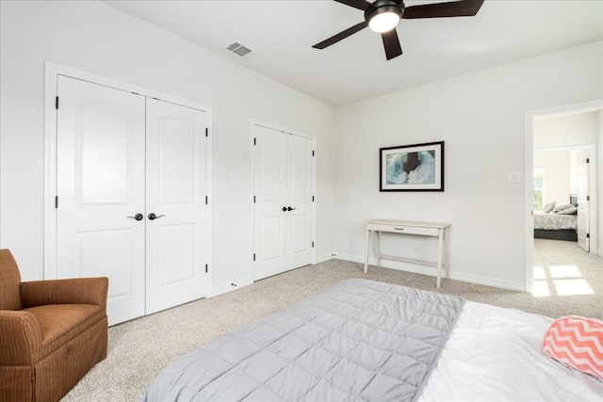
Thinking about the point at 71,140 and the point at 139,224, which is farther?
the point at 139,224

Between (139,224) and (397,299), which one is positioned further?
(139,224)

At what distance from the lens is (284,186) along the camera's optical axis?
4.16 m

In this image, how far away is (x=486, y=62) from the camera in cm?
339

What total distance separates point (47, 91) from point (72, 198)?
828 mm

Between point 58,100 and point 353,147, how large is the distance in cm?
390

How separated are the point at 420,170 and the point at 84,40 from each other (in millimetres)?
4110

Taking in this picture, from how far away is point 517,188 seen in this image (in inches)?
133

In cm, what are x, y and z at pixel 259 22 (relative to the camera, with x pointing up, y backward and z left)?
(169, -262, 40)

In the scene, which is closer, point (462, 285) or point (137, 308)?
point (137, 308)

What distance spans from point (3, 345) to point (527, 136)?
481 centimetres

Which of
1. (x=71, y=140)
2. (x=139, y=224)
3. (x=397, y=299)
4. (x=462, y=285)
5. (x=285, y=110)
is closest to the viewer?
(x=397, y=299)

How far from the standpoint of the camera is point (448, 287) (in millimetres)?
3445

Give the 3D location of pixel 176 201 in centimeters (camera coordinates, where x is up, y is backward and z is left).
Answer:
(-1, -289, 130)

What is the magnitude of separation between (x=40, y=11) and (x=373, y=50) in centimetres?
296

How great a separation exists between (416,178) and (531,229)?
1487 millimetres

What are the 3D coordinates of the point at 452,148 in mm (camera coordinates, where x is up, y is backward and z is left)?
(734, -3859, -2105)

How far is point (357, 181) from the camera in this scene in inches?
190

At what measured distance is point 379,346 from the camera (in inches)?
41.8

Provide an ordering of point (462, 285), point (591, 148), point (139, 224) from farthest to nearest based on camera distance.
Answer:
1. point (591, 148)
2. point (462, 285)
3. point (139, 224)

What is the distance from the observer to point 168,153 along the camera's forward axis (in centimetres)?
281

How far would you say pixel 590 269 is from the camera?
405cm

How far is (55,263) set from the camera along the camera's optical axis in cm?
216
